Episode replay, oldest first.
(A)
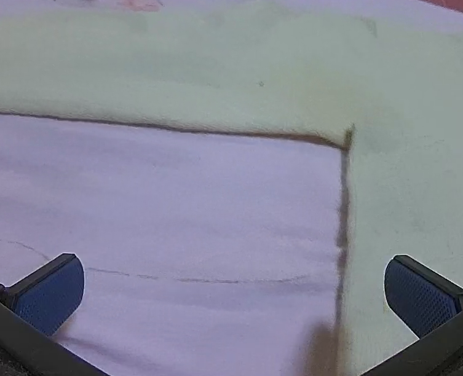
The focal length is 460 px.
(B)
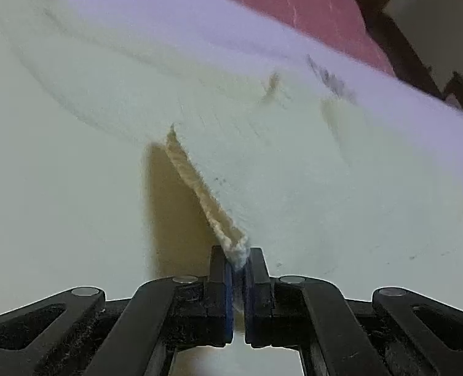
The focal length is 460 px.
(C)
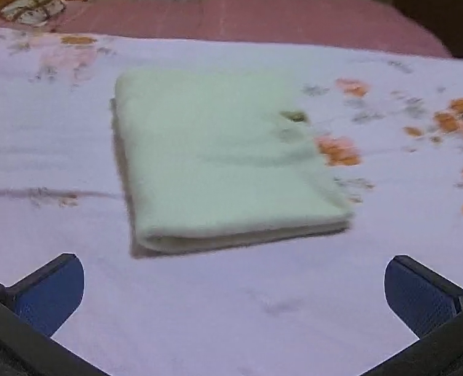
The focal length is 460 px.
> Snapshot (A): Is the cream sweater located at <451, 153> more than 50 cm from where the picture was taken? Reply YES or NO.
NO.
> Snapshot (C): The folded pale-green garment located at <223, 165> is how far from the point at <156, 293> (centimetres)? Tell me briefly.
Straight line: 14 cm.
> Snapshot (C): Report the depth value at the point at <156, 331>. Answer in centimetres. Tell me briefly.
Its depth is about 28 cm.
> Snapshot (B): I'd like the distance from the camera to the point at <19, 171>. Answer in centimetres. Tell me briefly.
Around 14 cm.
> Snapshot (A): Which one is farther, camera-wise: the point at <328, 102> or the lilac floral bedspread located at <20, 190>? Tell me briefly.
I'd go with the point at <328, 102>.
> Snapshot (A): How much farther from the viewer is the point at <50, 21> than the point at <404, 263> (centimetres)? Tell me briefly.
Looks like 14 cm.
